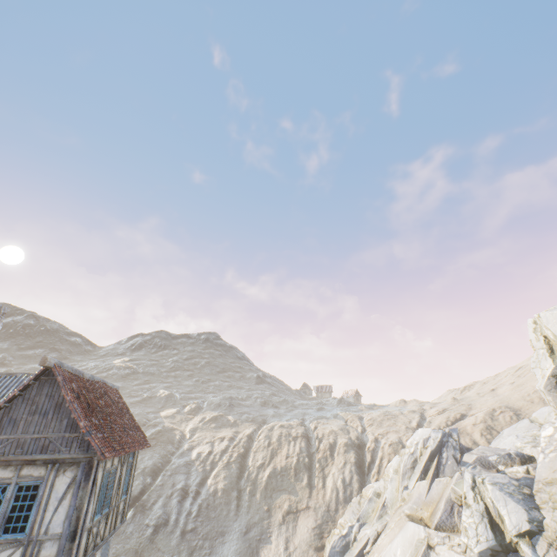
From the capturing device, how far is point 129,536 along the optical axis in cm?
2638

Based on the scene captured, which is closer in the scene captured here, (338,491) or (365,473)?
(338,491)

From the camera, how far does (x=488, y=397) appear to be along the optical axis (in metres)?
49.7

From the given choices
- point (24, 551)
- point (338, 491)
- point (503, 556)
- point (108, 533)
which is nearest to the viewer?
point (24, 551)

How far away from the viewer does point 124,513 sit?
1288 cm

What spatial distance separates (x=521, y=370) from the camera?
180 ft

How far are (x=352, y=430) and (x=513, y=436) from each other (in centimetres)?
2388

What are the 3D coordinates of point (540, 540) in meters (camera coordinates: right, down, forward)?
(14.77, 14.72, 15.68)

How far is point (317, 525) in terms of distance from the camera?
28031mm

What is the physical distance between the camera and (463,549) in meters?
18.0

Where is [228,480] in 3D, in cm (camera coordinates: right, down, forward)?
(-619, 2504, 3447)

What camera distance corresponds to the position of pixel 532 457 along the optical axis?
20.9 metres

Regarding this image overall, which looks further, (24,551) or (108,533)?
(108,533)

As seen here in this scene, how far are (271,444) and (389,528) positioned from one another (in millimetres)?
22693

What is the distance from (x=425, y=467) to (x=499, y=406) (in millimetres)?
24568

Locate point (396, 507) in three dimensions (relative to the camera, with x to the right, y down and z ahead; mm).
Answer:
(10387, 20200, 24531)

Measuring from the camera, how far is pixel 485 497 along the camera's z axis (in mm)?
18938

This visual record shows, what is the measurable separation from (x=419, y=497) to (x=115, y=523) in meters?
23.8

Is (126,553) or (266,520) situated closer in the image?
(126,553)

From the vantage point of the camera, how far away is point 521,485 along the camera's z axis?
18969 millimetres

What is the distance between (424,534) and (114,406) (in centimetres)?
2356

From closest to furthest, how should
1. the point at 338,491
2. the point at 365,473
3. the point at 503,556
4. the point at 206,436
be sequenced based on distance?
the point at 503,556 → the point at 338,491 → the point at 365,473 → the point at 206,436

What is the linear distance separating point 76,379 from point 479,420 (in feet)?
157
